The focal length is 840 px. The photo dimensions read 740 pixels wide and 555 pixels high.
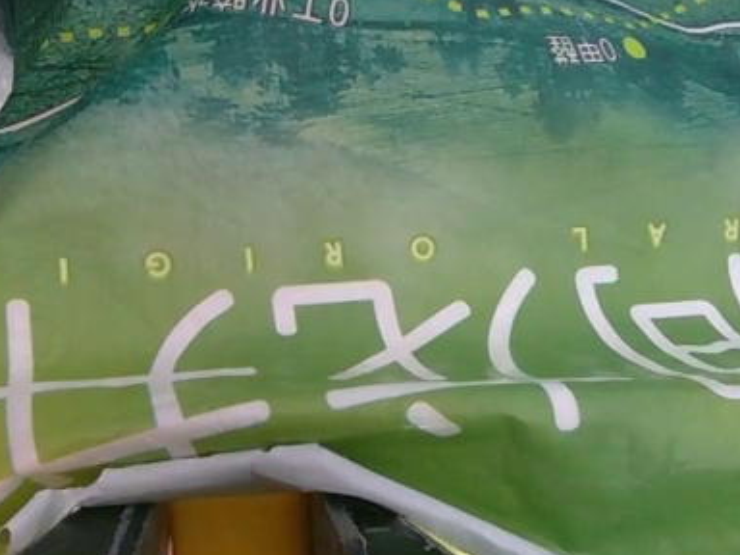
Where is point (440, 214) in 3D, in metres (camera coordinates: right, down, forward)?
(0.011, -0.010, 0.139)

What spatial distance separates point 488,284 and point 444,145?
2.4 centimetres

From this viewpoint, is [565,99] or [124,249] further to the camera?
[565,99]

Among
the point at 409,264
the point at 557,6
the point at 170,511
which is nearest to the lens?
the point at 170,511

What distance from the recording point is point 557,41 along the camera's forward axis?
0.154m

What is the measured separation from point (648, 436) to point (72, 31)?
11.7cm

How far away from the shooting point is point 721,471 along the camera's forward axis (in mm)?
130

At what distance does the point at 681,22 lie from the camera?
163 mm

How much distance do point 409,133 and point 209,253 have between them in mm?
39

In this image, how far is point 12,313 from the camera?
119 millimetres

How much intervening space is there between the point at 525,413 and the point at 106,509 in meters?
0.062

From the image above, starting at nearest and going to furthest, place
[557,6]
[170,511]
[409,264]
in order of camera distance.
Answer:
[170,511]
[409,264]
[557,6]

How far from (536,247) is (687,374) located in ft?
0.101

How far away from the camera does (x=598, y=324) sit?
141 mm

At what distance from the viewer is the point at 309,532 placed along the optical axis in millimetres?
114

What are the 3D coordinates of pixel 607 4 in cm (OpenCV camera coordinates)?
(4.2, -4.9, 16.2)

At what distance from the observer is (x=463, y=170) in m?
0.142

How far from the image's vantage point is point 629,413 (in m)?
0.129

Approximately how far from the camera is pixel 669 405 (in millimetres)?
132

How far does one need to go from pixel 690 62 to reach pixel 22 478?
133 millimetres

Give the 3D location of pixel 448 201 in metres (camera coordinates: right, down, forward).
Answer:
(0.012, -0.012, 0.140)

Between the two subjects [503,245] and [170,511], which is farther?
[503,245]

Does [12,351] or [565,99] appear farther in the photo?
[565,99]
